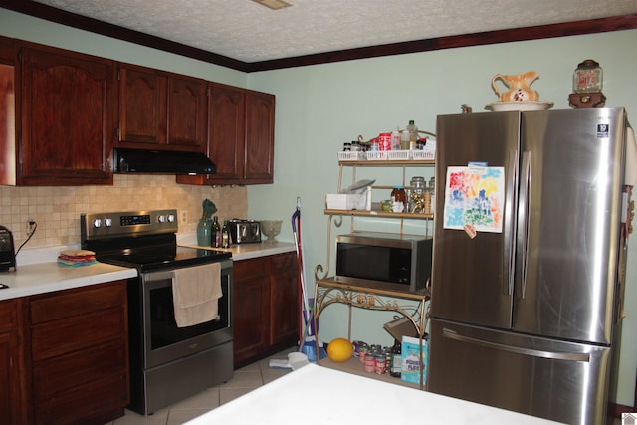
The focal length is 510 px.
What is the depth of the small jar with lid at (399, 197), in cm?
348.8
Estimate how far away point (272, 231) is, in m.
4.36
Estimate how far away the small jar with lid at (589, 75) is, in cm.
286.7
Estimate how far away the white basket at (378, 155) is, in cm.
355.7
